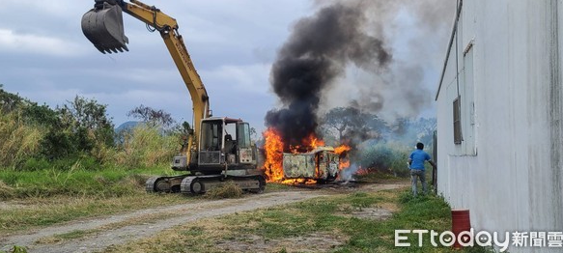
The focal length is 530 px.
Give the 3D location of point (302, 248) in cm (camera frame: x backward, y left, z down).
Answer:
(-854, -34, 197)

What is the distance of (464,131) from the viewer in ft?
32.5

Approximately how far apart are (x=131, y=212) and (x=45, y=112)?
15.4 m

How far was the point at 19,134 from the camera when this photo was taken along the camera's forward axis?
2146 centimetres

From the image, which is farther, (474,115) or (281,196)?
(281,196)

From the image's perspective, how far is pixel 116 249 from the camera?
8471 millimetres

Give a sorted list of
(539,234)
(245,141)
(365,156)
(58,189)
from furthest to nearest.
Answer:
(365,156), (245,141), (58,189), (539,234)

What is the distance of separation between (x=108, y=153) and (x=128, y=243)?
16507mm

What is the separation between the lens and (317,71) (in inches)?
1295

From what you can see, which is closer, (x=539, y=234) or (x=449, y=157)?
(x=539, y=234)

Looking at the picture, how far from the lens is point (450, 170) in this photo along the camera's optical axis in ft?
41.9

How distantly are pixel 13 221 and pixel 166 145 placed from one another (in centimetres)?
1811

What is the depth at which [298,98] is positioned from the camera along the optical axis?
32.7 m

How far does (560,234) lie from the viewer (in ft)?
15.6

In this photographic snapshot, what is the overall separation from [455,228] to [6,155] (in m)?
18.4

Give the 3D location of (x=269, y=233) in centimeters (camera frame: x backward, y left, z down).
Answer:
(-1014, 22, 204)

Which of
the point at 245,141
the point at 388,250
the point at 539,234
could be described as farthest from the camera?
the point at 245,141

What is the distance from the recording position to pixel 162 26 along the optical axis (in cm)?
1889

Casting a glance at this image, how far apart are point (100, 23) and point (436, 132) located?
38.2ft

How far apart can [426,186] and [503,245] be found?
9.86m

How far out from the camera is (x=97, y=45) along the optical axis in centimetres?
1571

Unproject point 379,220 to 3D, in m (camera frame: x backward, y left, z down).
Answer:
(-11.87, -2.18, 2.10)

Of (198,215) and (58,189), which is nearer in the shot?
(198,215)
